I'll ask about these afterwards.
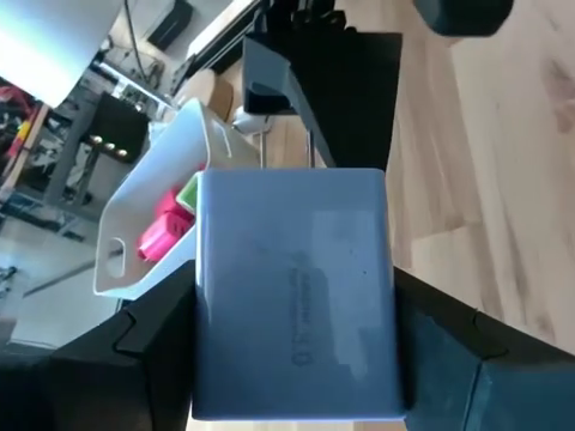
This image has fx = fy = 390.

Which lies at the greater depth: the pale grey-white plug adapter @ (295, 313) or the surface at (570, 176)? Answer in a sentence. The farther one is the surface at (570, 176).
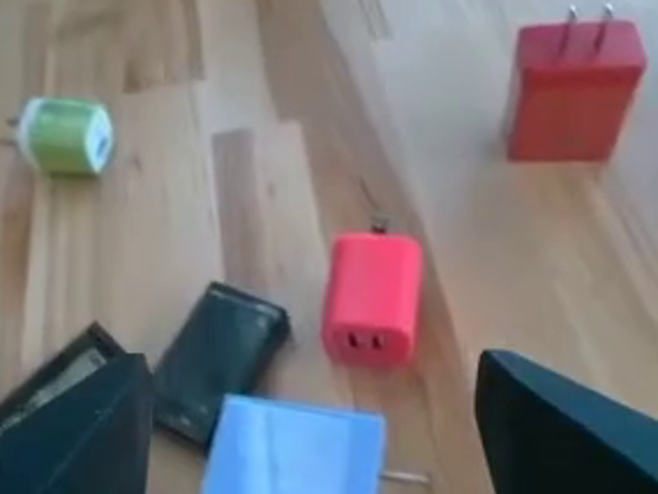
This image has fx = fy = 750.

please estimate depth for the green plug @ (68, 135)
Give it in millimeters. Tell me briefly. About 339 mm.
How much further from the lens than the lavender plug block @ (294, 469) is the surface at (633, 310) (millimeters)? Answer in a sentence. My estimate is 57 mm.
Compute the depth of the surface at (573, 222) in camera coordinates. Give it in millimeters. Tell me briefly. Somewhere near 326 mm.
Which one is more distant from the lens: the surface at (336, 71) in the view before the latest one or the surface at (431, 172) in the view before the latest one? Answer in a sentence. The surface at (431, 172) in the view before the latest one is the more distant one.
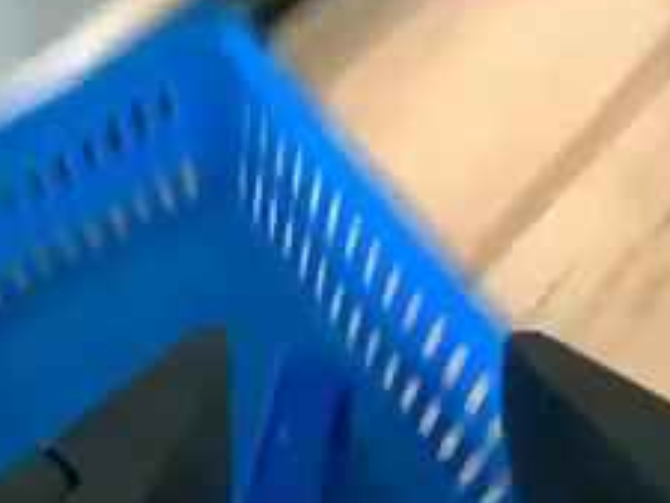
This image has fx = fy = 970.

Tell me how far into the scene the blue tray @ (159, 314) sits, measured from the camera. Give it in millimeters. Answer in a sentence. Its depth is about 258 mm.
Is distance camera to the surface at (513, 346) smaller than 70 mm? no
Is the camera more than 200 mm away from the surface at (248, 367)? yes
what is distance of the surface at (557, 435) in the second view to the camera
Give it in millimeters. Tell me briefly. 84 mm or so.
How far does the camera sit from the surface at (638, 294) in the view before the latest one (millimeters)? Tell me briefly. Around 306 mm.
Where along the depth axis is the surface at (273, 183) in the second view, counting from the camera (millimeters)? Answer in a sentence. The depth is 349 mm.
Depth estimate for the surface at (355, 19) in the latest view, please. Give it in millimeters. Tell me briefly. 322 mm.
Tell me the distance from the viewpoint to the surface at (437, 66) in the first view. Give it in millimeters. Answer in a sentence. It's roughly 299 mm from the lens.
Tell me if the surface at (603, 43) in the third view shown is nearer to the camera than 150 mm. no
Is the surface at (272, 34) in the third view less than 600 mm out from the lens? yes
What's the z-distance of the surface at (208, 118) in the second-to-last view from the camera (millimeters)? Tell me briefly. 375 mm.
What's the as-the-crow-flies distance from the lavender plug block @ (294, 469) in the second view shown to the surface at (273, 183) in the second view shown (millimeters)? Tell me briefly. Approximately 147 mm.
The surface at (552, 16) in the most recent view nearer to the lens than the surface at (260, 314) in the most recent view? no
